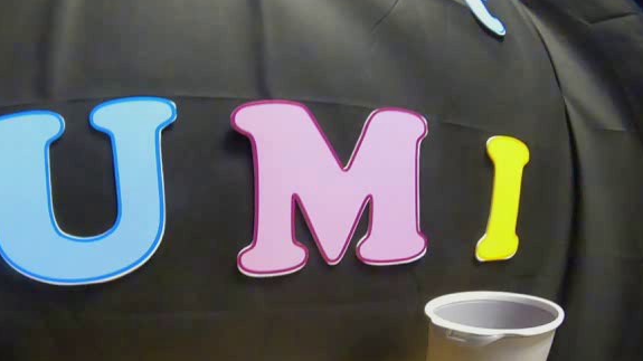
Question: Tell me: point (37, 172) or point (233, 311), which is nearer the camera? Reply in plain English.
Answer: Point (37, 172), I think.

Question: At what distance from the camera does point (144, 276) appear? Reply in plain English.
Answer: Point (144, 276) sits about 43 centimetres away.

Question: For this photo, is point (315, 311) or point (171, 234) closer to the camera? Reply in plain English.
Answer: I'd say point (171, 234).

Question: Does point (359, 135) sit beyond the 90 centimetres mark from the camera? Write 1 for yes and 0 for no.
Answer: 0

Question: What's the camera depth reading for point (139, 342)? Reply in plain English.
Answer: That's 43 centimetres.

